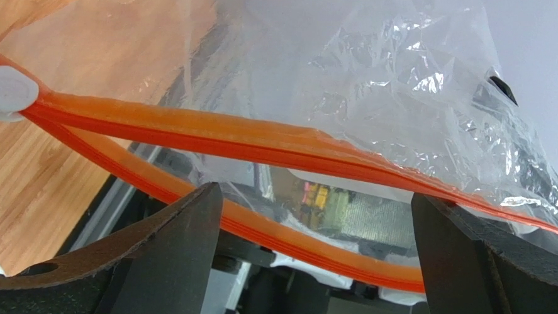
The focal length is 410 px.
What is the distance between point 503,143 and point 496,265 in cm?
15.0

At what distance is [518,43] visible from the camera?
51.5 centimetres

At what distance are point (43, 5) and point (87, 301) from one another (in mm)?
291

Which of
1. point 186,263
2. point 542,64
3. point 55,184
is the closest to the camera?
point 186,263

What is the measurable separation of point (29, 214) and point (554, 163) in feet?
2.44

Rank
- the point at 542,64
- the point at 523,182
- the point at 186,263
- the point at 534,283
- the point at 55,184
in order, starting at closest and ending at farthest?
the point at 534,283
the point at 186,263
the point at 523,182
the point at 55,184
the point at 542,64

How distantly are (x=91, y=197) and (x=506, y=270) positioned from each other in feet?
1.25

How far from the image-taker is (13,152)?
0.30 m

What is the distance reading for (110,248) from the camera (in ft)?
0.29

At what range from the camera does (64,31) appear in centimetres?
31.0

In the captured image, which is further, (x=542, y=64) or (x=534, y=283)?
(x=542, y=64)

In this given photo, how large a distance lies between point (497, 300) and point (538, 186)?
0.16m

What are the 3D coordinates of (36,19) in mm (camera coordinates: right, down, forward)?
(-165, -94, 290)

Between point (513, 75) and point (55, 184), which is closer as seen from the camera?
point (55, 184)

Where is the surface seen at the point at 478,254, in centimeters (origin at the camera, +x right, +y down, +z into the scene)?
(4.2, 2.1, 8.4)

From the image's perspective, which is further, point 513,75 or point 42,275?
point 513,75

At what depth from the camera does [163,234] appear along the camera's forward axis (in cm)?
9.8

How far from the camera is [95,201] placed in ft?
1.36

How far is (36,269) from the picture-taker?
0.07m

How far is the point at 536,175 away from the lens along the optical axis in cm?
20.6

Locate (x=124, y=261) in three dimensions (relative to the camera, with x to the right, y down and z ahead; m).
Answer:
(-0.029, 0.019, 0.080)

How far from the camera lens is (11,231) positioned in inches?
12.32

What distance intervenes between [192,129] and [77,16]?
25.2 centimetres
